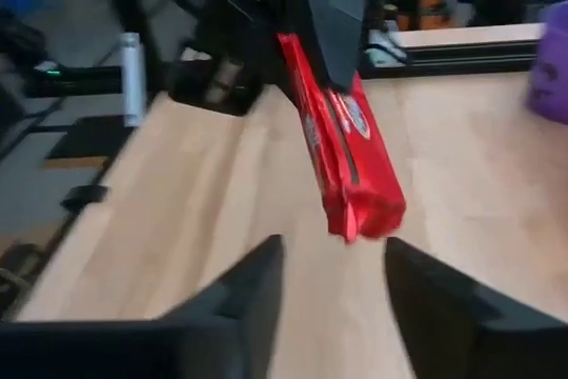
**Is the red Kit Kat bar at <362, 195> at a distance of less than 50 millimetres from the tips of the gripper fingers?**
Yes

